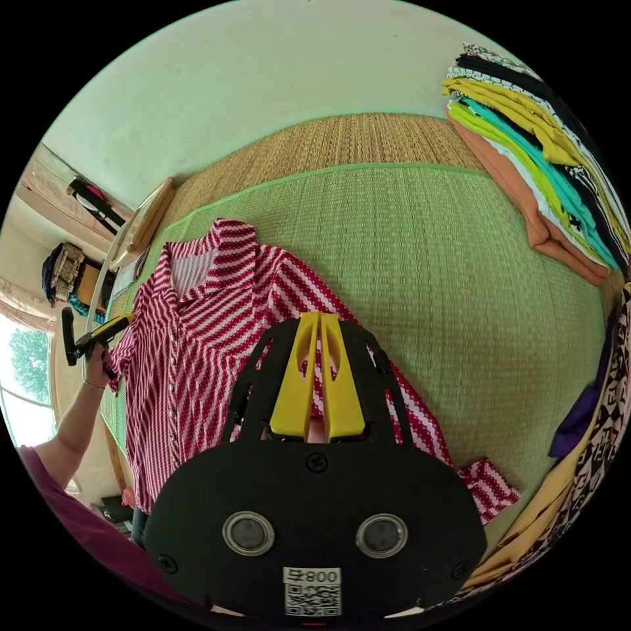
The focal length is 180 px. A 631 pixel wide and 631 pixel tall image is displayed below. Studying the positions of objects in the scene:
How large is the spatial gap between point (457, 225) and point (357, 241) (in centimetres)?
13.2

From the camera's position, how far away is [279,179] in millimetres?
277

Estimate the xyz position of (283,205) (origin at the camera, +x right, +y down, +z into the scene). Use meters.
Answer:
(-0.049, -0.183, 0.254)

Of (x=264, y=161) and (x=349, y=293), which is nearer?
(x=349, y=293)

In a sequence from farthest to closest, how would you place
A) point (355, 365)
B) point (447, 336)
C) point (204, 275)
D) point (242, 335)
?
point (204, 275) > point (242, 335) > point (447, 336) > point (355, 365)

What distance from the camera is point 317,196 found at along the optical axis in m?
0.239

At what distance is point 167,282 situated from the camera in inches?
11.98

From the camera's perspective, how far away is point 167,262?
316 millimetres

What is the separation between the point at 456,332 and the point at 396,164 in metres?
0.267

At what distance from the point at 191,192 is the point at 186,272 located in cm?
36.5

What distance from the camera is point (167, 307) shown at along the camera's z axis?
0.291 metres

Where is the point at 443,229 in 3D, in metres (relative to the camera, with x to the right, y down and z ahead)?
(0.155, -0.112, 0.174)

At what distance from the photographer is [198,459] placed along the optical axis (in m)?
0.041

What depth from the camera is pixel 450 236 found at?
0.169 metres

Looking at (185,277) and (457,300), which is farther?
(185,277)

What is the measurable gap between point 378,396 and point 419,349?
0.379 ft

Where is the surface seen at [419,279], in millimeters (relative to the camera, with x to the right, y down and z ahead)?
(110, -44, 172)

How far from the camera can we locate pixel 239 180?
0.326 m

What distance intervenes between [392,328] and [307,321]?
101 millimetres

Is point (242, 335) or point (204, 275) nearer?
point (242, 335)

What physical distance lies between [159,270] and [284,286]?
0.361 metres

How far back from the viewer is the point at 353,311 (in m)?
0.186

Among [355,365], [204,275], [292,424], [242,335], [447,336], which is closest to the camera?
[292,424]
